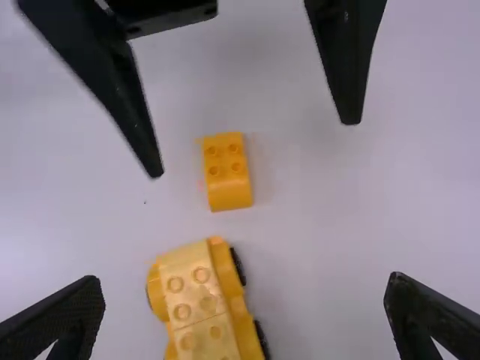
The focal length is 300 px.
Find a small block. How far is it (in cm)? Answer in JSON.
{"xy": [228, 171], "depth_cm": 21.2}
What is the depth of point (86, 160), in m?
0.249
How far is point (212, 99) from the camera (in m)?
0.259
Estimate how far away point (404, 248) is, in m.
0.208
